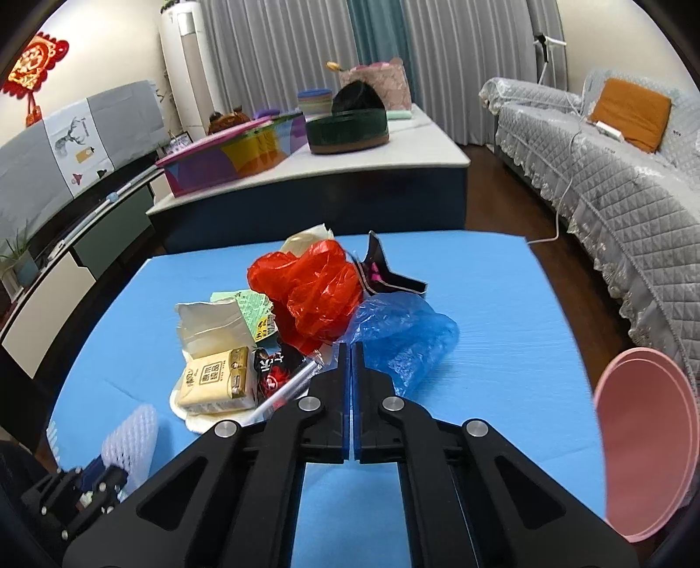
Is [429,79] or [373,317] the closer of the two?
[373,317]

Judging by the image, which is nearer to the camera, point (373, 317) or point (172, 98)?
point (373, 317)

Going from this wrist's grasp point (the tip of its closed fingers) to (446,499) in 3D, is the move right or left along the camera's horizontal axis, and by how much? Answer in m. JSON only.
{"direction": "right", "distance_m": 0.020}

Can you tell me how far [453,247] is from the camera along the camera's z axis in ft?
1.08

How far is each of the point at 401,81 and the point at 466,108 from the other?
1.40 meters

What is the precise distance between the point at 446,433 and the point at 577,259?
3.314 feet

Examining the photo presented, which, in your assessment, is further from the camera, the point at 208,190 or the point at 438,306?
the point at 208,190

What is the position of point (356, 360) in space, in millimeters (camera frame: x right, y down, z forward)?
(3, 30, 107)

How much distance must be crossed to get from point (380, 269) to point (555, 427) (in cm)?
20.0

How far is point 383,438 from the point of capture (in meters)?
0.07

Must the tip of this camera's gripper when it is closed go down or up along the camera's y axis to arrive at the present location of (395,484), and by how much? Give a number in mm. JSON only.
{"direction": "down", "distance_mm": 101}

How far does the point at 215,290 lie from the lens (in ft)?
1.14

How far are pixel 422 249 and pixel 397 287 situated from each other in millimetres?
155

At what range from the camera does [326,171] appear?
1.106 ft

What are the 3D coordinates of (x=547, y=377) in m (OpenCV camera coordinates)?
(0.172, 0.080, 0.179)

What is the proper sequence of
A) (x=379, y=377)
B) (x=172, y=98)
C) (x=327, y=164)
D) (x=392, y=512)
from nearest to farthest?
(x=379, y=377), (x=392, y=512), (x=327, y=164), (x=172, y=98)

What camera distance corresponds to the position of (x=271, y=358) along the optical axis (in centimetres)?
22.4

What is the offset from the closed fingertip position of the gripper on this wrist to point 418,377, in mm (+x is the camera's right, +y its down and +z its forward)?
(44, 23, 37)

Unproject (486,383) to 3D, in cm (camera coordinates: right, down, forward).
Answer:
(11.3, 8.0, 19.2)

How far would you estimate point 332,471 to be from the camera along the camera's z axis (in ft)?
0.53

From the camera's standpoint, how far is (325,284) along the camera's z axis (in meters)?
0.19

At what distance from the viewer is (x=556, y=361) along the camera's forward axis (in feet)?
0.61

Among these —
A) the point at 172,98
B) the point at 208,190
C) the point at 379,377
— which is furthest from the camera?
the point at 172,98

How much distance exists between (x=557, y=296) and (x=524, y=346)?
0.61 m

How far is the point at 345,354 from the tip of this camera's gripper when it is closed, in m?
0.02

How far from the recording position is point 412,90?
159.4 cm

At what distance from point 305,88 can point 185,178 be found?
1.88 metres
